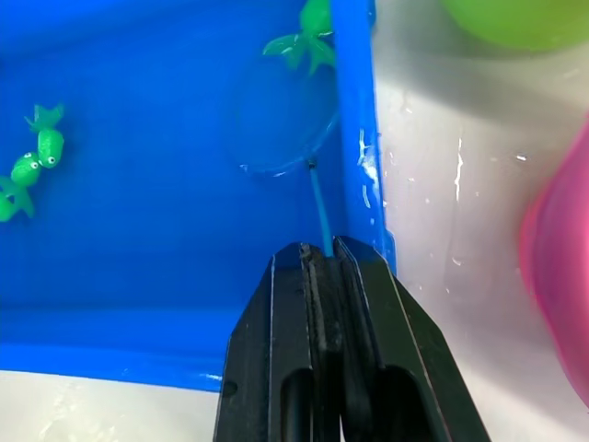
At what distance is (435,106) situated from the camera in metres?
0.176

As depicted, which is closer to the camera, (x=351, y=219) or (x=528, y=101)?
(x=351, y=219)

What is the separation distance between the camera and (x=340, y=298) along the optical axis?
7.0 cm

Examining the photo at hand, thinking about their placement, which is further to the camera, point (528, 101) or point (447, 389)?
point (528, 101)

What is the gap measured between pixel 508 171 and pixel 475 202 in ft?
0.064

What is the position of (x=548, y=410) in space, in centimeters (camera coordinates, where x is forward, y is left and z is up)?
(15.1, -10.7, -8.2)

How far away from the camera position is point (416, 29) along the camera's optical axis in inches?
6.99

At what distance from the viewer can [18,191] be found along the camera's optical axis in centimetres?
21.1

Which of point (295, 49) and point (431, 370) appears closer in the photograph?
point (431, 370)

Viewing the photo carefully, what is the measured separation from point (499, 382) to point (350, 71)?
0.488 feet

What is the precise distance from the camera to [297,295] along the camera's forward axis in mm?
66

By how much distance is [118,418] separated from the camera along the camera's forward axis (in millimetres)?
221

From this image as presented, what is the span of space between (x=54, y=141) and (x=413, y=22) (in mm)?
204

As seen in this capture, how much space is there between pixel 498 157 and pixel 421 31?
2.84 inches

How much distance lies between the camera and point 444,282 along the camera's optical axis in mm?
171

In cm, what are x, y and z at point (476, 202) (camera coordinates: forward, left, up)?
(16.9, -8.5, 0.7)

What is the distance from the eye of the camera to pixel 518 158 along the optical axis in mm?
162
